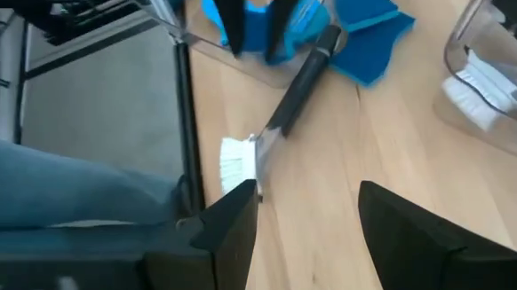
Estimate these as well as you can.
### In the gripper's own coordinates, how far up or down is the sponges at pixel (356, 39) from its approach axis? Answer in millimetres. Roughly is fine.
up: 58 mm

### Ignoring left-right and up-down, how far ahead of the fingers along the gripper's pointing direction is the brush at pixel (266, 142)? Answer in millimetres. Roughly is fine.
approx. 252 mm

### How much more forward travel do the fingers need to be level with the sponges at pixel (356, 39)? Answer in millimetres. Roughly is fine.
approx. 305 mm

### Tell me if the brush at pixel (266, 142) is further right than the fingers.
no

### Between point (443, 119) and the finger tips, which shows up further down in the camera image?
the finger tips

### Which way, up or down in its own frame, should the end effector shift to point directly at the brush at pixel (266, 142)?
down

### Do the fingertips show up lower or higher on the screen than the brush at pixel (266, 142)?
lower

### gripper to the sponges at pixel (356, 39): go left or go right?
right

